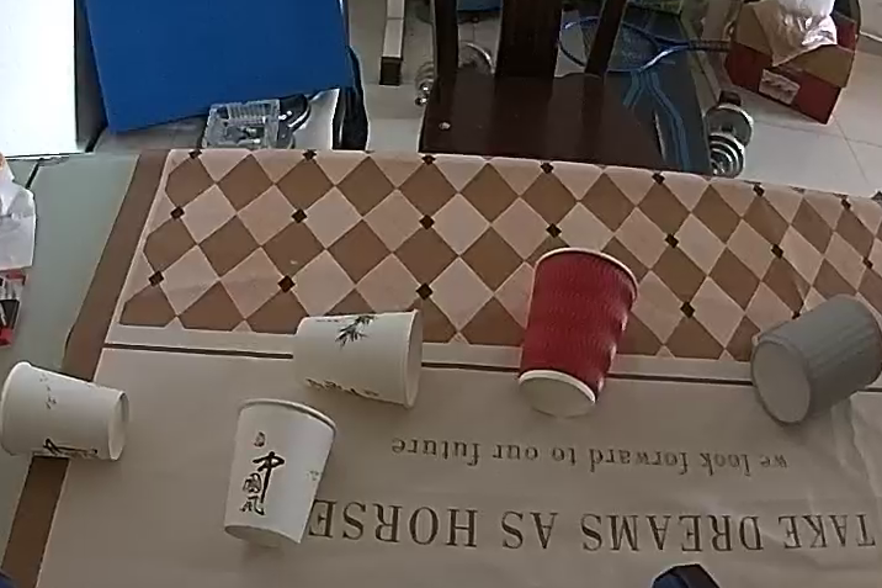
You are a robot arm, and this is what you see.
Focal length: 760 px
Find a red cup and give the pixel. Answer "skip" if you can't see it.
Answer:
(575, 330)
